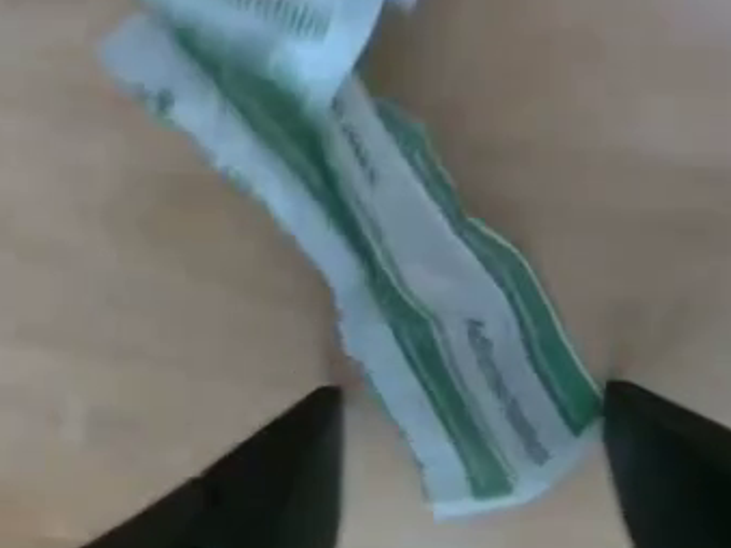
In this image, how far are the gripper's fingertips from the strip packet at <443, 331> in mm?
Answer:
roughly 15 mm
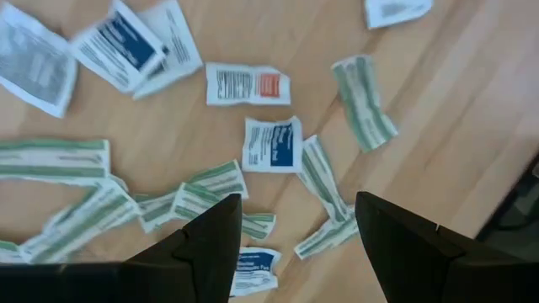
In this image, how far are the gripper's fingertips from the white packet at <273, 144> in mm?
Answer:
roughly 111 mm
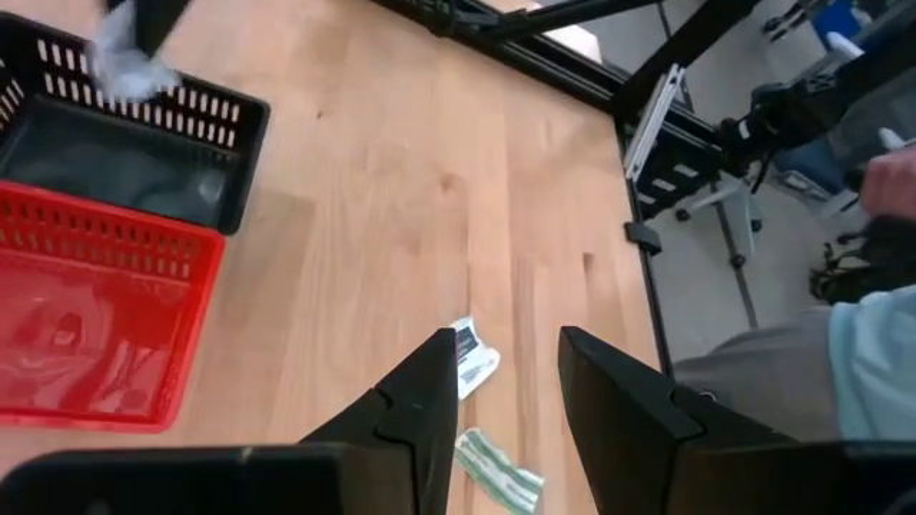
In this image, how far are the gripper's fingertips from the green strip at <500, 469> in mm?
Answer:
roughly 274 mm
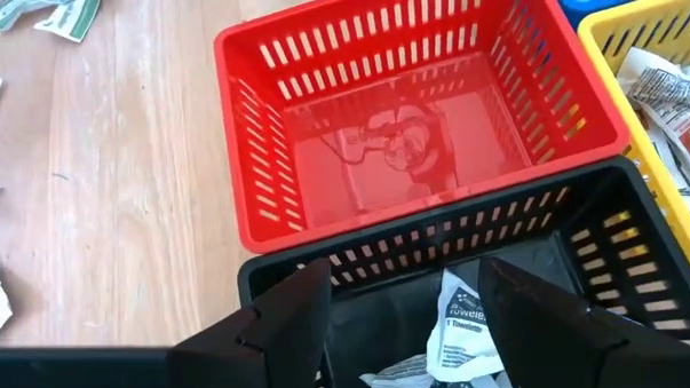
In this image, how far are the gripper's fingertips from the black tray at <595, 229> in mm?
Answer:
roughly 98 mm
